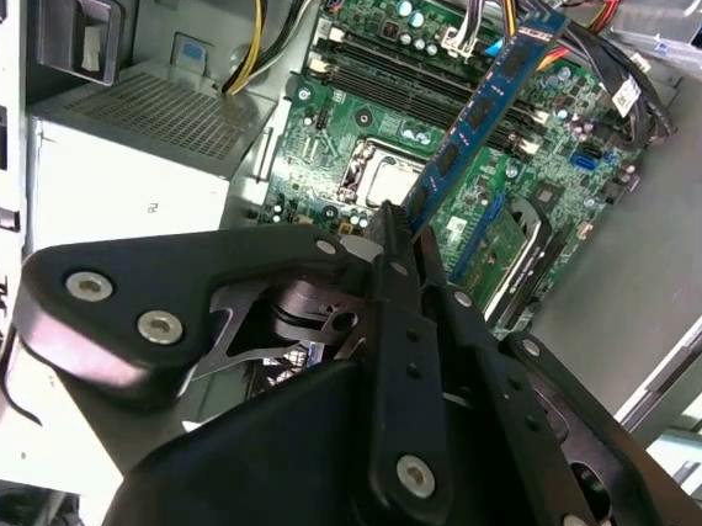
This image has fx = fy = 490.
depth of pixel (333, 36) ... 291 mm
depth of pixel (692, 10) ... 189 mm
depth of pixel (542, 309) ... 406 mm
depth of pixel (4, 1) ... 168 mm
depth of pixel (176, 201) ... 214 mm
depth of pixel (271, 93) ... 337 mm
